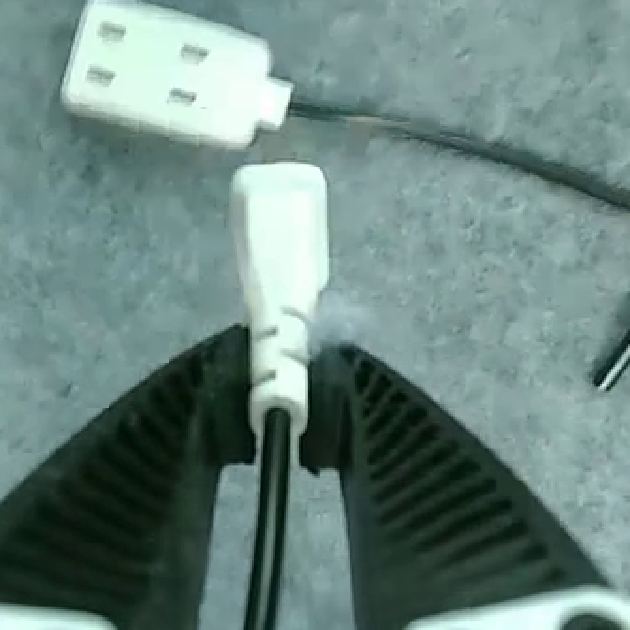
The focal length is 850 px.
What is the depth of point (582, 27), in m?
0.23
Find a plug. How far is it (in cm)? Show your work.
Position in the image: (158, 70)
Endpoints: (73, 48), (286, 104)
Size in the image = √((286 - 73)² + (104 - 48)²) = 220 px
Real size ≈ 5.6 cm
Depth = focal length · real size / size in the image = 850 · 5.6 / 220 = 21.6 cm
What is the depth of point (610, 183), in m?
0.23
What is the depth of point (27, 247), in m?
0.23
